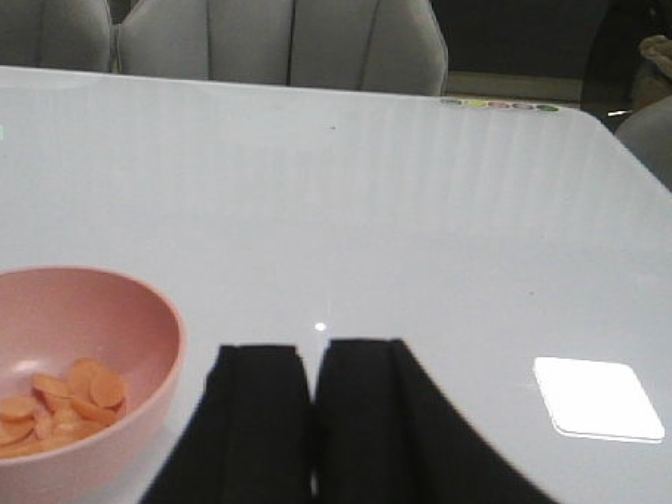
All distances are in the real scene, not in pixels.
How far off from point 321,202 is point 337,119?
0.20 m

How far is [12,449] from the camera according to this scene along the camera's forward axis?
32.8 centimetres

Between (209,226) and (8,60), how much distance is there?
2.448 feet

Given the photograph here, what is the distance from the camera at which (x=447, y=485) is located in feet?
0.27

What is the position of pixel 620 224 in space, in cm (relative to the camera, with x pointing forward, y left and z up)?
(61.1, -23.1, 2.3)

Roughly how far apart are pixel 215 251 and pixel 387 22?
650 millimetres

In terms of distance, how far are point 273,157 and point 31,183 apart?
8.28 inches

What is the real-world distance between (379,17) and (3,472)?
92.0 cm

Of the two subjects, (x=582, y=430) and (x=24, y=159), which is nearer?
(x=582, y=430)

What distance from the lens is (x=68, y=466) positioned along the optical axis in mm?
277

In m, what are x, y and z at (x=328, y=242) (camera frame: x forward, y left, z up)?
(0.538, 0.006, 0.007)

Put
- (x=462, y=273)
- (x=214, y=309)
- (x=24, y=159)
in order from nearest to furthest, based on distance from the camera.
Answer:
(x=214, y=309)
(x=462, y=273)
(x=24, y=159)

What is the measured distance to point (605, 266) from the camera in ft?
1.79

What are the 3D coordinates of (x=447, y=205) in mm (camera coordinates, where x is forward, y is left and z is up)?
(612, -92, 39)

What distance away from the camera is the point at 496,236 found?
0.57 metres

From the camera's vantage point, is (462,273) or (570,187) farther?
(570,187)

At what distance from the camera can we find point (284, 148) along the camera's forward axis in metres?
0.69

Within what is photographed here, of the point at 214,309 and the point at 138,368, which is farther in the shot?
the point at 214,309

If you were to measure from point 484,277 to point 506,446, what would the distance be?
16.1 cm

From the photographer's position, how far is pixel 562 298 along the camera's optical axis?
19.76 inches

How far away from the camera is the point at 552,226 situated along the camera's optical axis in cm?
59.7

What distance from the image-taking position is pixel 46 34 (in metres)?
1.06

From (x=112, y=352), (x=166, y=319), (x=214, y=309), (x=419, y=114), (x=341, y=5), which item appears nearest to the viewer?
(x=166, y=319)
